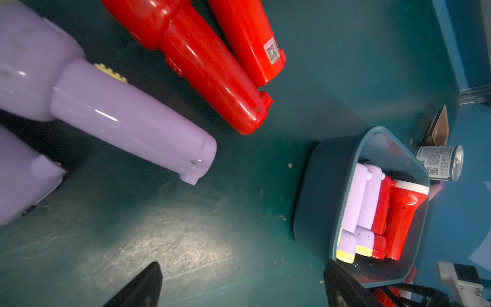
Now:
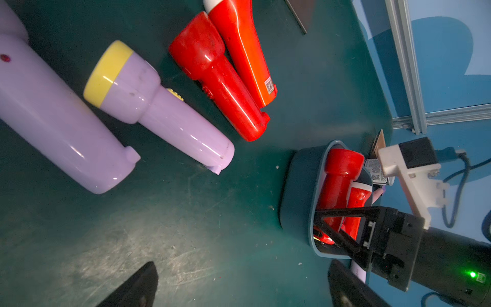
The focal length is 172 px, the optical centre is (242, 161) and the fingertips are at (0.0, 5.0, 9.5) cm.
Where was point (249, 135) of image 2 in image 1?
[242, 126]
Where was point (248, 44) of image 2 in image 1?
out of view
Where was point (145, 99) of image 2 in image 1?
[37, 80]
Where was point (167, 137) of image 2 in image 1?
[104, 137]
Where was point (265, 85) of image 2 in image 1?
[265, 51]
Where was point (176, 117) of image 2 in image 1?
[108, 106]
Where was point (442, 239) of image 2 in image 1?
out of view
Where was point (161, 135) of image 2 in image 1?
[95, 134]
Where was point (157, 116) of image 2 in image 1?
[72, 107]
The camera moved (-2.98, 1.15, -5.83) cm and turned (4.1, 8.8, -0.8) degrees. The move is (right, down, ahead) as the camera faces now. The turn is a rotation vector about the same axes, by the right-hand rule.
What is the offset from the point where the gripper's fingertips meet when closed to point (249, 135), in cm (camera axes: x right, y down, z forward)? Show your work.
In image 1: (242, 126)
Lens distortion: small
Corrected for the turn = (242, 126) rotated by (-4.1, -8.8, 0.8) degrees = (216, 138)
Disparity in x = 216 - 249 = -33 px
Pixels from centre = 216 - 242 = -26 px
Depth = (focal length * move right - pixels from centre * move ahead) / disparity = (172 * (-2.98) - (-26) * (-5.83)) / (-33) = (-512.56 - 151.58) / (-33) = -664.14 / (-33) = 20.1 cm
Right of the camera ≈ 0.8 cm
Down from the camera ≈ -2.9 cm
Offset = (right, down, depth) - fingertips = (0.8, -2.9, 20.1) - (0.0, 5.0, 9.5) = (0.8, -7.9, 10.6) cm
Would the fingertips close on that exact spot? no
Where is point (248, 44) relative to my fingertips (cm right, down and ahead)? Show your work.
In image 1: out of view, so can't triangulate
Depth ≈ 17.8 cm
Right of the camera ≈ 0.7 cm
Down from the camera ≈ -11.5 cm
Offset = (right, down, depth) - fingertips = (0.7, -11.5, 17.8) - (0.0, 5.0, 9.5) = (0.7, -16.5, 8.3) cm
Would the fingertips close on that exact spot? no
